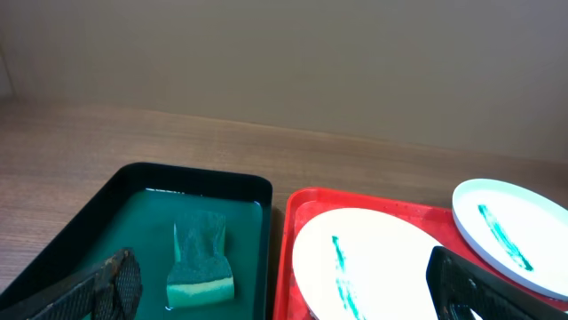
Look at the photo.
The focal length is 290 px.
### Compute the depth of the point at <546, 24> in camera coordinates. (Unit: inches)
20.7 inches

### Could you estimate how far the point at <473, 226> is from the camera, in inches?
14.9 inches

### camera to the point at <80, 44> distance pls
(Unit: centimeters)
52.3 centimeters

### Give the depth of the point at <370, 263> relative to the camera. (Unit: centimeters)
31.6 centimeters

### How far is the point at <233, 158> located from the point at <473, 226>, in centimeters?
36.0 centimeters

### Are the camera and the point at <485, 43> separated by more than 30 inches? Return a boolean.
False

